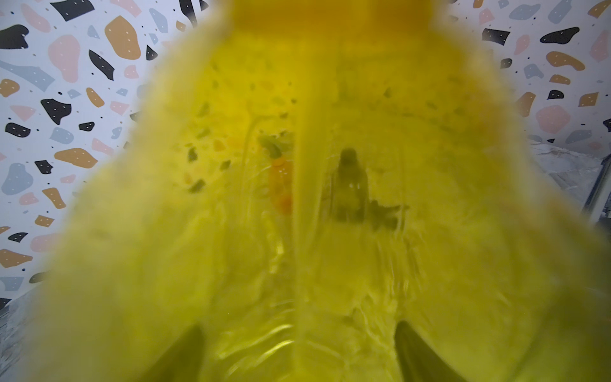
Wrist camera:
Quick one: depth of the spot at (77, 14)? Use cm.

Around 36.2 centimeters.

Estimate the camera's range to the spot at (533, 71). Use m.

The depth is 0.482 meters.

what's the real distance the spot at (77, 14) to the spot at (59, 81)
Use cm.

~11.1 centimeters

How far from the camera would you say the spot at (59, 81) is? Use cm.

The camera is 38.0 centimeters from the spot at (59, 81).

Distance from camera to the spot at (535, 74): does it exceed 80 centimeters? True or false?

False.

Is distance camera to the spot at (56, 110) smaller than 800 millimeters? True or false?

True.

